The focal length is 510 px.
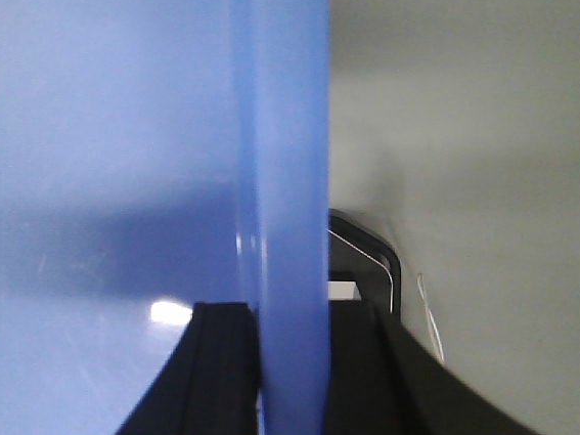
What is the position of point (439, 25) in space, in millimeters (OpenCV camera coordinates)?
(287, -371, 972)

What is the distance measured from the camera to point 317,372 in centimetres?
9.7

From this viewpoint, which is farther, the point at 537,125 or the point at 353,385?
the point at 537,125

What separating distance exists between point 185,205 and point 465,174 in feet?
2.991

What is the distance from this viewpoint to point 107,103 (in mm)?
143

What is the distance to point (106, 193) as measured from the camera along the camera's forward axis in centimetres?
14.9

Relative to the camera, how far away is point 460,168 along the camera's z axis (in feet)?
3.208

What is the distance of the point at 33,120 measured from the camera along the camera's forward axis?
0.150 metres

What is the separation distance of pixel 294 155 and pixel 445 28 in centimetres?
100.0

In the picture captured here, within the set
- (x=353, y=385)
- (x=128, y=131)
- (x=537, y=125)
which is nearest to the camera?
(x=353, y=385)

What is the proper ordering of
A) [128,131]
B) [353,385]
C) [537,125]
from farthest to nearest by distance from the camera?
[537,125] → [128,131] → [353,385]

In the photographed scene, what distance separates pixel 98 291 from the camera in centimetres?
15.9

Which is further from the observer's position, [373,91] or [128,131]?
[373,91]

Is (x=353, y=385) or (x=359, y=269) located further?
(x=359, y=269)

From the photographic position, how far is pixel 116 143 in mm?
145

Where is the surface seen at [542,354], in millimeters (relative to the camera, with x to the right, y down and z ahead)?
(472, 256, 972)

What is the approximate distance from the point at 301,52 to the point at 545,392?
3.614 feet

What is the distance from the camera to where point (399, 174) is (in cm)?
98.7

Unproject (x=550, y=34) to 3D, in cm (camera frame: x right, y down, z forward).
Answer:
(48.6, -34.3, 94.7)

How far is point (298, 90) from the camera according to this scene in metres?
0.095

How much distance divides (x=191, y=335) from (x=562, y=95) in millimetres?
1016

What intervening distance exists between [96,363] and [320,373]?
0.099m

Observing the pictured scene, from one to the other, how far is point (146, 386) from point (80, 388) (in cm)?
2.2
